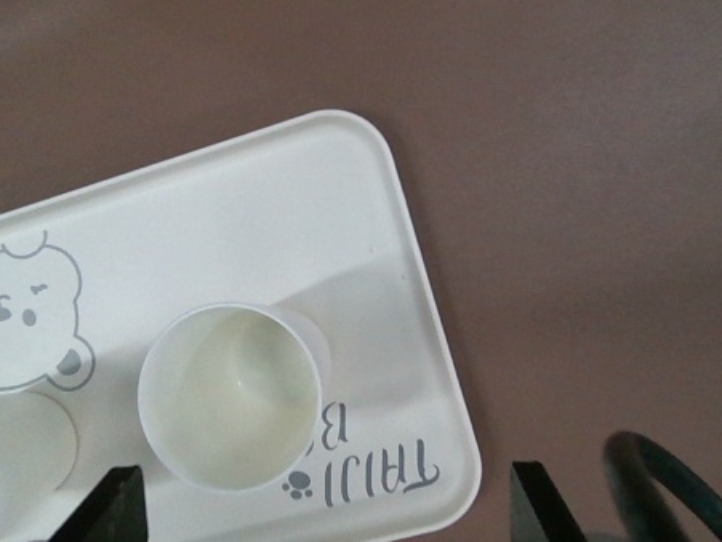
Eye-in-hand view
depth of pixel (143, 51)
Pixel (143, 51) sits about 33.4 centimetres away.
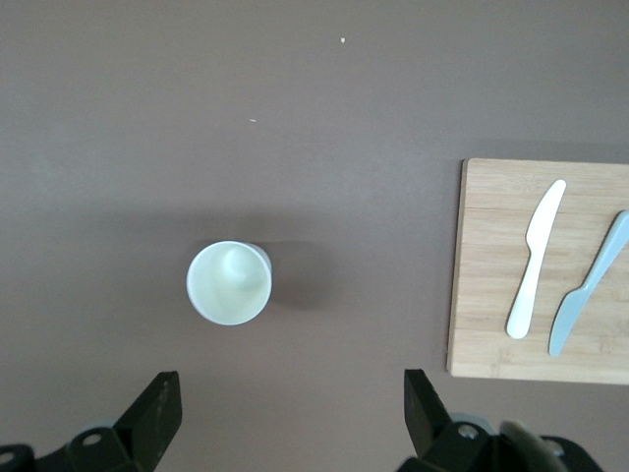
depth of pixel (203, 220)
Pixel (203, 220) sits about 41.6 centimetres away.
